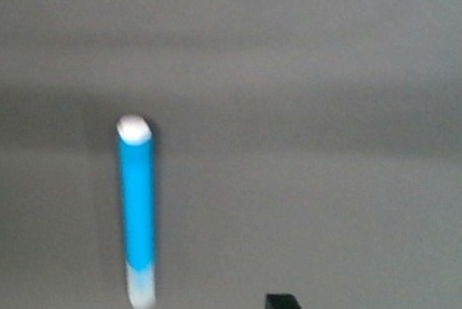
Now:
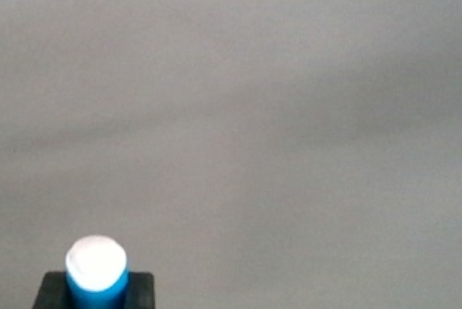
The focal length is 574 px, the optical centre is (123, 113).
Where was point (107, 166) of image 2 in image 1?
[218, 119]
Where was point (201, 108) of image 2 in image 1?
[345, 81]
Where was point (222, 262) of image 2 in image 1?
[312, 244]
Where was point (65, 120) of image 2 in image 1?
[186, 60]
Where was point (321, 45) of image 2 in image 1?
out of view
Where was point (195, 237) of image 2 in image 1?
[292, 213]
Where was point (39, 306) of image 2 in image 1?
on the gripper
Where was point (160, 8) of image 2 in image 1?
out of view
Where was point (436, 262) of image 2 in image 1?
out of view
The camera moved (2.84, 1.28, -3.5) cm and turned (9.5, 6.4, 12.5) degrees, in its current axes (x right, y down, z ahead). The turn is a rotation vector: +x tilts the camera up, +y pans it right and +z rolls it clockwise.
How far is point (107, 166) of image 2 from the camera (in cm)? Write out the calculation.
Same point in image 1: (218, 119)
Lens distortion: small
Corrected for the turn = (218, 119) rotated by (-9.5, -6.4, -12.5) degrees = (164, 200)
Shift in x = 164 − 107 = 57 px
Pixels from centre = 164 − 123 = 41 px
Depth = (focal length × move right − pixels from centre × move ahead) ÷ shift = (574 × 2.84 − 41 × (-3.5)) ÷ 57 = (1630.16 − (-143.5)) ÷ 57 = 1773.66 ÷ 57 = 31.1 cm
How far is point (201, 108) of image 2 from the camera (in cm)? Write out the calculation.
Same point in image 1: (345, 81)
Lens distortion: small
Corrected for the turn = (345, 81) rotated by (-9.5, -6.4, -12.5) degrees = (273, 136)
Shift in x = 273 − 201 = 72 px
Pixels from centre = 273 − 123 = 150 px
Depth = (focal length × move right − pixels from centre × move ahead) ÷ shift = (574 × 2.84 − 150 × (-3.5)) ÷ 72 = (1630.16 − (-525)) ÷ 72 = 2155.16 ÷ 72 = 29.9 cm
